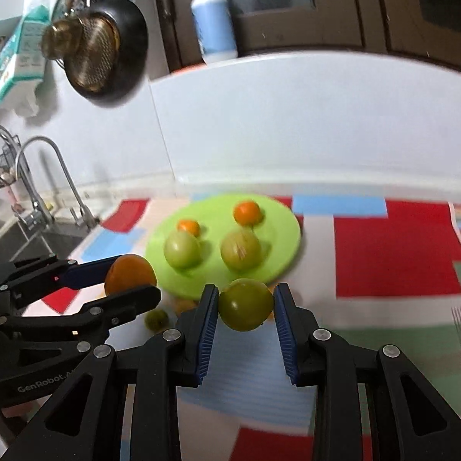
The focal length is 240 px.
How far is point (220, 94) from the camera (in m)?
0.335
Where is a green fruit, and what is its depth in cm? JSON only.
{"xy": [245, 304], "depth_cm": 11.6}
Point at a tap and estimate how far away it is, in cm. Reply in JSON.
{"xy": [87, 217], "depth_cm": 46.5}
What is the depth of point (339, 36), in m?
0.277
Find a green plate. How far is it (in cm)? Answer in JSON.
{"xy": [277, 233], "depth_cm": 32.4}
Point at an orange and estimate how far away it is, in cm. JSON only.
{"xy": [130, 271], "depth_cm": 14.1}
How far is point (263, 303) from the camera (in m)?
0.118
